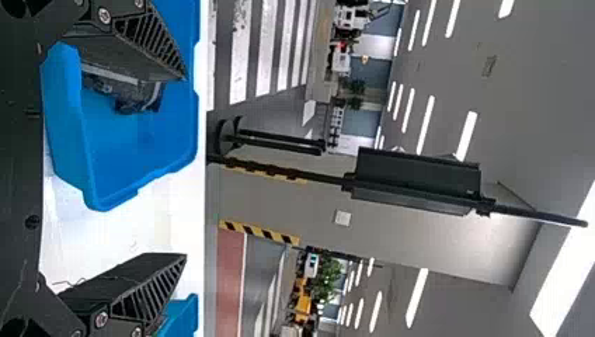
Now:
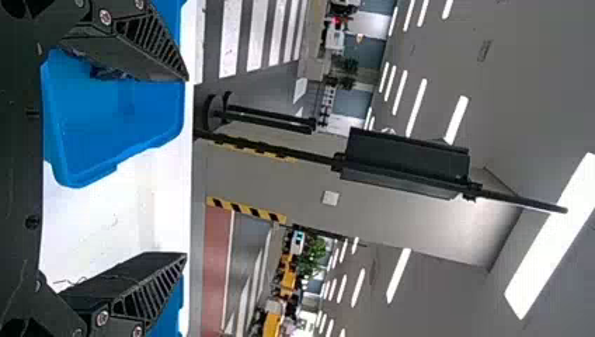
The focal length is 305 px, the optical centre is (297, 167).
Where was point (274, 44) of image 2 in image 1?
[281, 70]
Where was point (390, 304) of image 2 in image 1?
[411, 327]
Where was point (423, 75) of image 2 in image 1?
[430, 92]
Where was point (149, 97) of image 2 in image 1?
[167, 126]
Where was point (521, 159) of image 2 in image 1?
[535, 172]
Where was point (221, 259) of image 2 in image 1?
[234, 283]
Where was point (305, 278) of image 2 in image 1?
[320, 302]
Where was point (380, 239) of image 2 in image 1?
[396, 259]
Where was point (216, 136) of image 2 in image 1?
[228, 160]
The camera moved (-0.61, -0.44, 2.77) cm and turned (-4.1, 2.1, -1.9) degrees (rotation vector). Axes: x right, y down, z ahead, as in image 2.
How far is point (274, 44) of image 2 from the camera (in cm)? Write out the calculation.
In image 1: (281, 70)
Lens distortion: small
Without the rotation = (281, 70) rotated by (4.1, -2.1, 1.9) degrees = (273, 44)
Shift in x = 273 - 274 = -1 px, too small to triangulate
Depth ≈ 419.0 cm
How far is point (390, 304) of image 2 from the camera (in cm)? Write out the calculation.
In image 1: (411, 327)
Lens distortion: small
Without the rotation = (411, 327) rotated by (4.1, -2.1, 1.9) degrees = (390, 302)
Shift in y = 302 - 304 = -2 px, too small to triangulate
Depth ≈ 507.7 cm
